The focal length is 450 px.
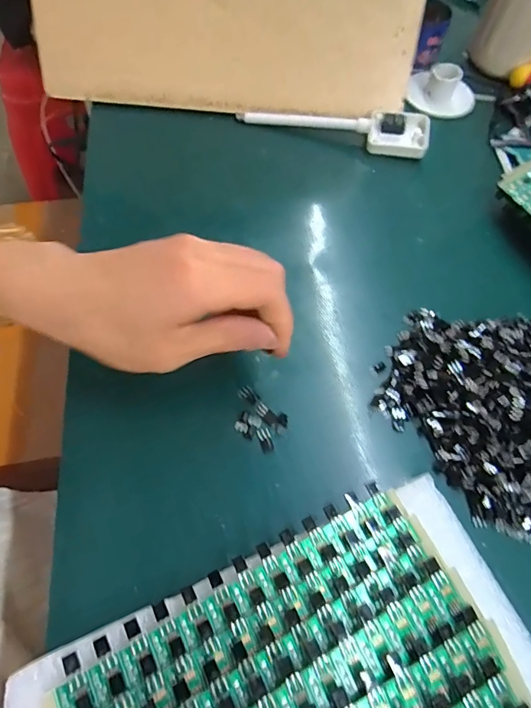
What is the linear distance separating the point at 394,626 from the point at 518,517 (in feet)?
0.32

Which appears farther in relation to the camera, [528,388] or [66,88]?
[66,88]

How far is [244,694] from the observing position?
16.9 centimetres

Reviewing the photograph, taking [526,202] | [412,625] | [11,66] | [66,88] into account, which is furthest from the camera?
[11,66]

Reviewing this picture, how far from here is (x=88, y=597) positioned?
19.6cm

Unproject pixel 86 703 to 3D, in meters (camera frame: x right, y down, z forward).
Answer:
(-0.067, 0.130, 0.167)

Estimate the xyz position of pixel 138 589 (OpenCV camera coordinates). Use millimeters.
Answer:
(-56, 105, 200)

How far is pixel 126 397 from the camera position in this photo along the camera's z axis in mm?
252

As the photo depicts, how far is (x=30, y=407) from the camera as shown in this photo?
0.57 m

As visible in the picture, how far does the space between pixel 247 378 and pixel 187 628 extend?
0.13 m

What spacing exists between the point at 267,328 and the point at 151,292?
0.06 metres

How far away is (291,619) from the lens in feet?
0.60

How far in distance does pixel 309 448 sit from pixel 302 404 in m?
0.03

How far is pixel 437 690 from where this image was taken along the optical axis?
0.17 meters

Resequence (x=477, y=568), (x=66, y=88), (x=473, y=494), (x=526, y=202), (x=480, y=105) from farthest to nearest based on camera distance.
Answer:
(x=480, y=105), (x=66, y=88), (x=526, y=202), (x=473, y=494), (x=477, y=568)

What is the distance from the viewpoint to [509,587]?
0.720 feet

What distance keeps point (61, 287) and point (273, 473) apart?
14.0 cm

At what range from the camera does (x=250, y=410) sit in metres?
0.25

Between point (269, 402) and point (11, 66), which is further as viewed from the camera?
point (11, 66)

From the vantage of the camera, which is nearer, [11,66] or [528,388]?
[528,388]

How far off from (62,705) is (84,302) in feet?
0.53

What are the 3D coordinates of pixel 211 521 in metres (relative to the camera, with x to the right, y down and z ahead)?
(-0.027, 0.083, 0.222)

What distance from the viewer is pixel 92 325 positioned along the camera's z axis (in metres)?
0.21
